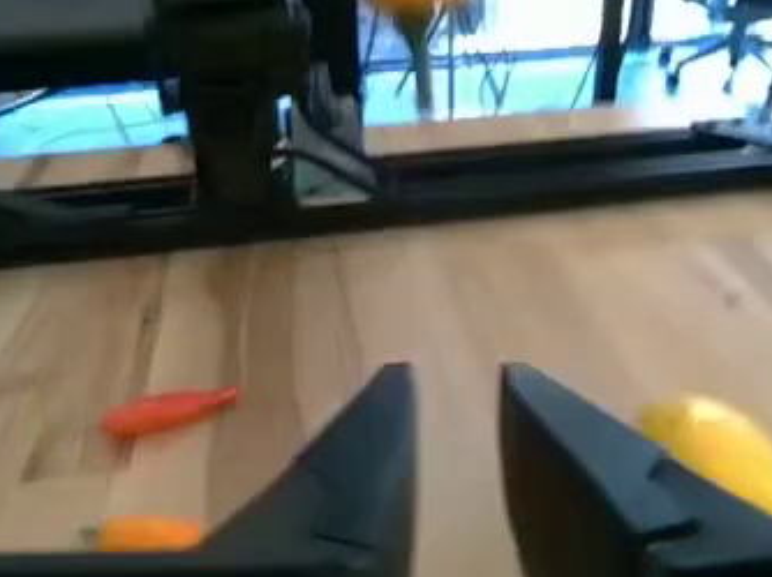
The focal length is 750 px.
Query: If the image were flipped top-to-bottom, would the red pepper at <165, 411> lie to the left or right of the yellow lemon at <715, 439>?
Result: left
Query: For someone facing the lens head-on, which arm, right or left, could reach the yellow lemon without crossing their body?
Result: left
Query: A hand reaching in from which edge of the photo is less likely to knock the red pepper at <165, 411>, left or right?
Result: right
